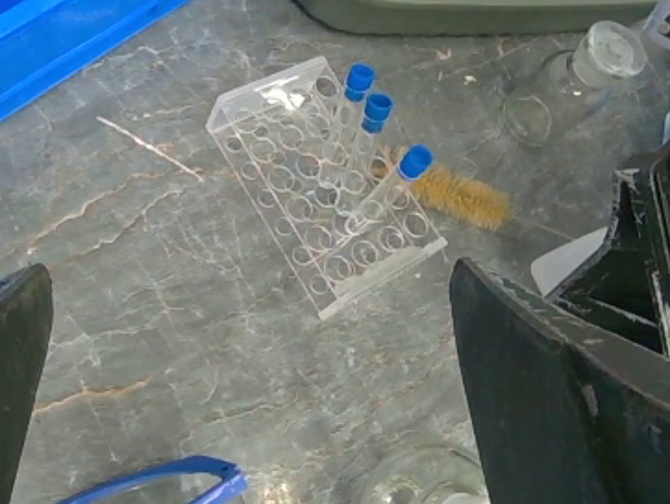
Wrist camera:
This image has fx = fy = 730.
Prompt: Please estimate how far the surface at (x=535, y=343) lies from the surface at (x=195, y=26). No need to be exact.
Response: roughly 38 cm

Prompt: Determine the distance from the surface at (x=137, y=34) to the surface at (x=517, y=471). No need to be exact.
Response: roughly 37 cm

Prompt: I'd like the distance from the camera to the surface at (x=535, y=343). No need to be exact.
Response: roughly 11 cm

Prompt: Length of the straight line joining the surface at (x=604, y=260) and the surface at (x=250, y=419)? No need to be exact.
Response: roughly 19 cm

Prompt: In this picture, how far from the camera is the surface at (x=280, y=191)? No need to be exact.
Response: roughly 42 cm

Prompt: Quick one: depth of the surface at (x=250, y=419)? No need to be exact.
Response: roughly 37 cm

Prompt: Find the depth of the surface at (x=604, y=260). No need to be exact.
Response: roughly 36 cm

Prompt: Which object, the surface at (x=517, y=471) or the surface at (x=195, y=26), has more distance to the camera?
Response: the surface at (x=195, y=26)

